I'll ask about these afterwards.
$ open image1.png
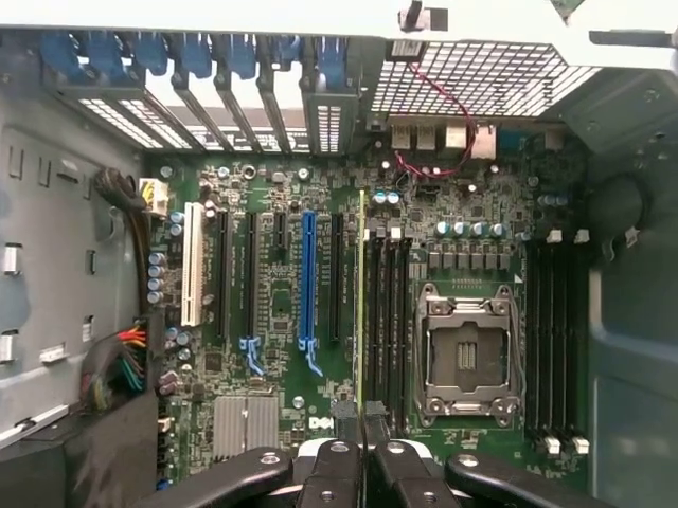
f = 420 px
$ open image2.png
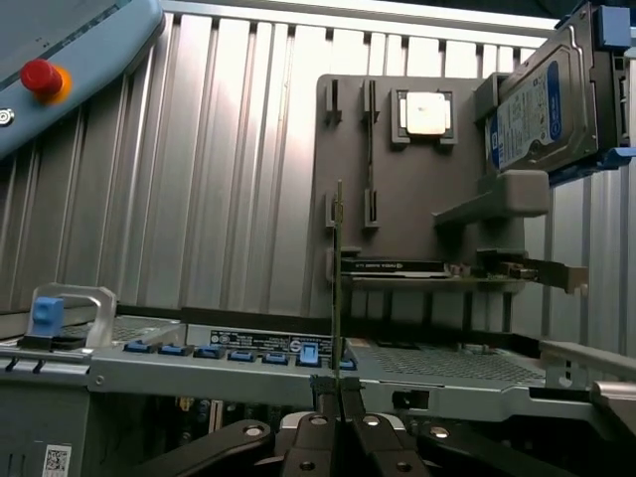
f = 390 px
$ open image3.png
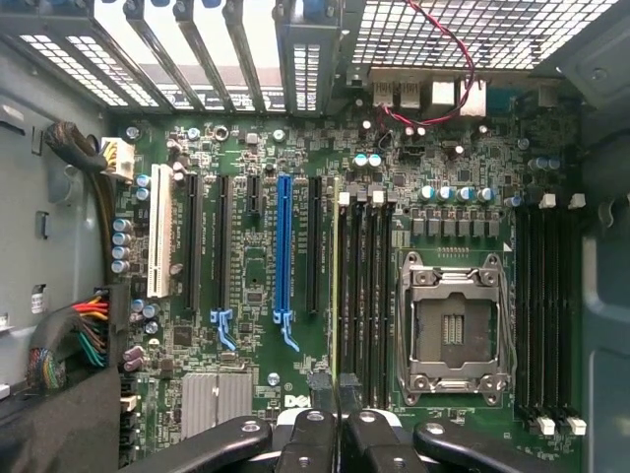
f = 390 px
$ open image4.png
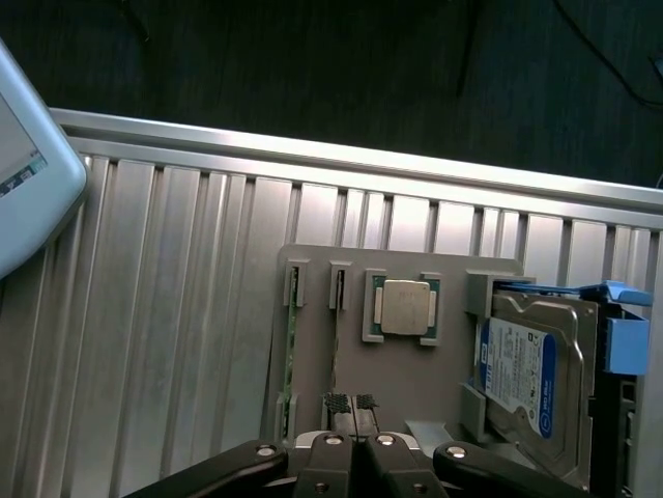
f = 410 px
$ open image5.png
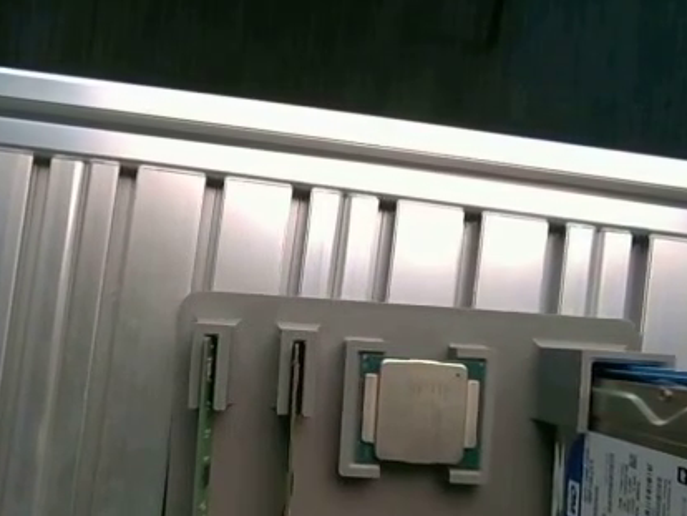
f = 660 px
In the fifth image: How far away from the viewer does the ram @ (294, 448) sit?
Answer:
Around 28 cm.
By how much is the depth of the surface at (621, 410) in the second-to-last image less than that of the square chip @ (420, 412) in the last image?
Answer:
8 cm.
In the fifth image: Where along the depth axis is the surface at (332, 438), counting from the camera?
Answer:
Around 28 cm.
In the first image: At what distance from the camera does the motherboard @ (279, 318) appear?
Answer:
Around 30 cm.
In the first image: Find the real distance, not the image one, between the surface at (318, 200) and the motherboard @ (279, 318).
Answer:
Around 9 cm.
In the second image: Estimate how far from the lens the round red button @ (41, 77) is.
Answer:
Around 33 cm.
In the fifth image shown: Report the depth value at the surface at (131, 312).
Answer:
Around 29 cm.
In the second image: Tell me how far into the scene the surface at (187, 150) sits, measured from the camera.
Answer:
Around 39 cm.
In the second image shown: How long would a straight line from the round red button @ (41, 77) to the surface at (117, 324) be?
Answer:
Around 22 cm.
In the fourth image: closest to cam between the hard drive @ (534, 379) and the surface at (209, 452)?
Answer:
The hard drive @ (534, 379).
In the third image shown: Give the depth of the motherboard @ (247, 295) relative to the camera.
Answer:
Around 26 cm.
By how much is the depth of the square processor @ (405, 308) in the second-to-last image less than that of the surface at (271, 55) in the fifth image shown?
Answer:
86 cm.
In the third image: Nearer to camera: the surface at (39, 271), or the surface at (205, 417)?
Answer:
The surface at (39, 271).
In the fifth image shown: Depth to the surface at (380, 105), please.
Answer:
Around 120 cm.
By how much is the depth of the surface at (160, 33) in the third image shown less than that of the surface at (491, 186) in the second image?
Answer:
19 cm.
